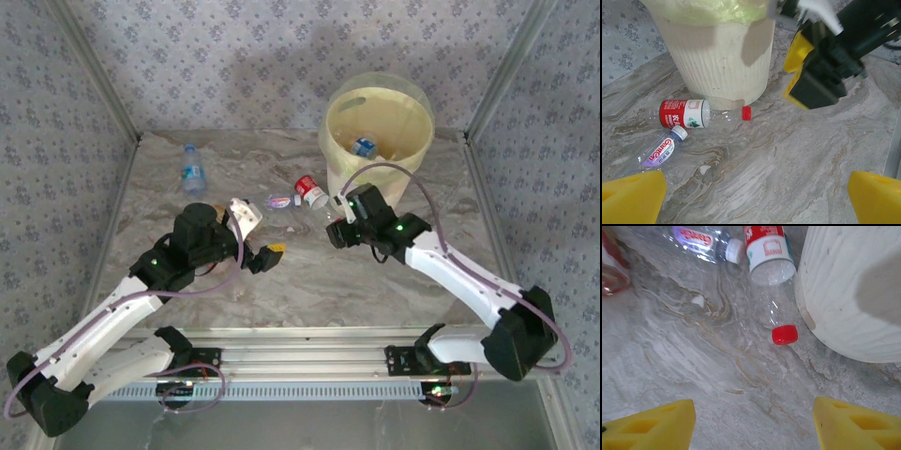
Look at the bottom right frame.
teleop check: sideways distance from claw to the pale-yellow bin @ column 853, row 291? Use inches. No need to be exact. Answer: right 3
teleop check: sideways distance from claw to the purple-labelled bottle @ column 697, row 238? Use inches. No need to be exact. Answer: left 3
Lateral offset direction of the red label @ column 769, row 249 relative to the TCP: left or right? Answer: right
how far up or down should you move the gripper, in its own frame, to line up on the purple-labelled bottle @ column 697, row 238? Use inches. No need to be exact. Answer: up 4
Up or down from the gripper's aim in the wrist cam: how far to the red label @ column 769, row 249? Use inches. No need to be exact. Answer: up 3
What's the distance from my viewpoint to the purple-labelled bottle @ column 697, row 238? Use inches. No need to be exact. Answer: 10
